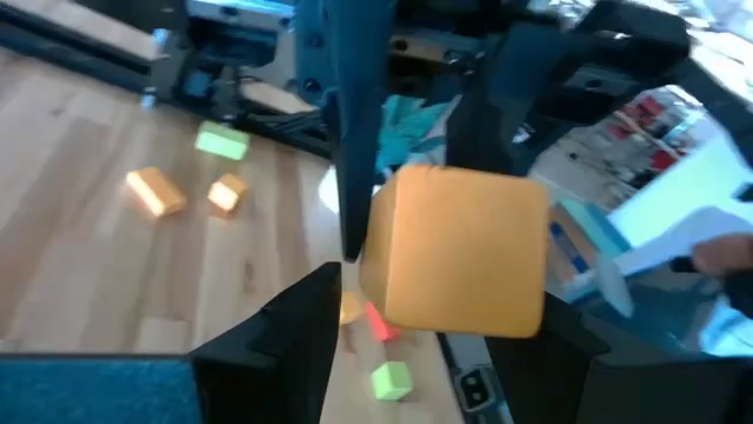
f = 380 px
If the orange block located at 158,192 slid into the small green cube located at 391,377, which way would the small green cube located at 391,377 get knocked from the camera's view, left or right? right
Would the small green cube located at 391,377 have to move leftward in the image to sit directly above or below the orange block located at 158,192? yes
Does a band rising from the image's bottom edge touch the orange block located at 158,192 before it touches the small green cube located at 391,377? no
